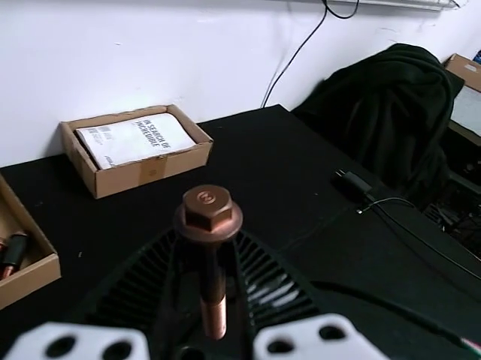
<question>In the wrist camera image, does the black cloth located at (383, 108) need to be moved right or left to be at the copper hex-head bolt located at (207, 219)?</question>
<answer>Left.</answer>
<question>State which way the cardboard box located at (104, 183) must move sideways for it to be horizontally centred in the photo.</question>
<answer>Right.</answer>
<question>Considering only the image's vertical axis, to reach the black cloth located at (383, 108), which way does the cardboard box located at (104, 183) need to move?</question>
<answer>Up.</answer>
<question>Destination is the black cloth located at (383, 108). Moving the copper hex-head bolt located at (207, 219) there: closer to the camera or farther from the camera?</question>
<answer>Farther.</answer>
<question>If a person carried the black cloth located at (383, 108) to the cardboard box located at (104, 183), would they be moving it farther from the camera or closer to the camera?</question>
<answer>Closer.</answer>
